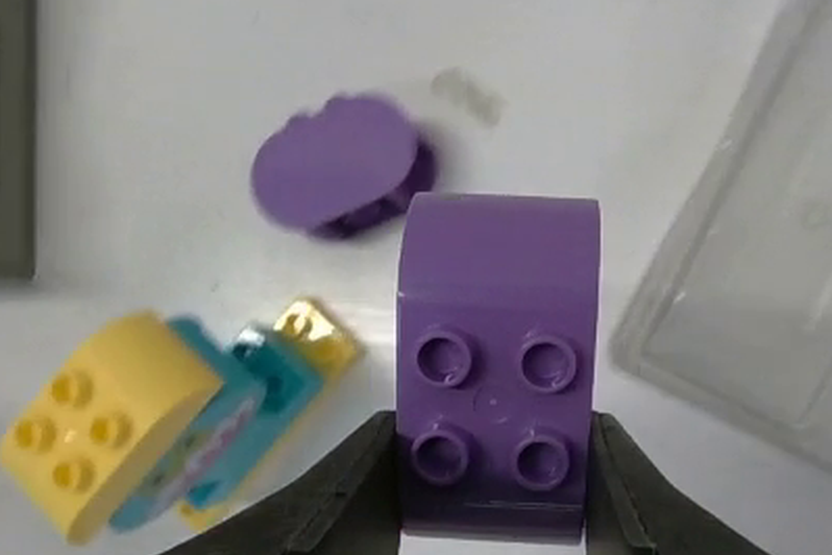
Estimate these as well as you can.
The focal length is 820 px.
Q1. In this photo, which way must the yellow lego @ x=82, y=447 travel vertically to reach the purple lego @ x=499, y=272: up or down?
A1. up

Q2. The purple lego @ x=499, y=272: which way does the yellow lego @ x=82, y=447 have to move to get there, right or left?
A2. right

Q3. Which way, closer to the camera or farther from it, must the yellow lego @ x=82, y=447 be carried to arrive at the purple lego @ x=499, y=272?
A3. closer

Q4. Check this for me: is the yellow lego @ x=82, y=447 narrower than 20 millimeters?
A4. nope

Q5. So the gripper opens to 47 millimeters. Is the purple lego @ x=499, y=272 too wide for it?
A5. nope

